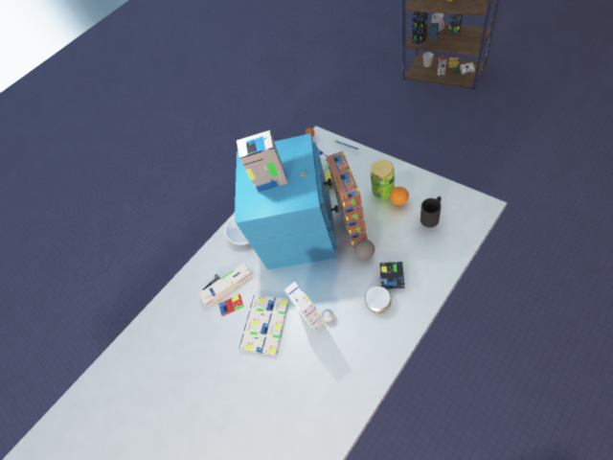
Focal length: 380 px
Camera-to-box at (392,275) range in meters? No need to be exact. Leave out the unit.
1.2
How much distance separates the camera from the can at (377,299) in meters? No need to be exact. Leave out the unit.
1.2
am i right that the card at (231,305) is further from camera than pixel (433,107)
No
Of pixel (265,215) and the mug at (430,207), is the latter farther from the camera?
Yes
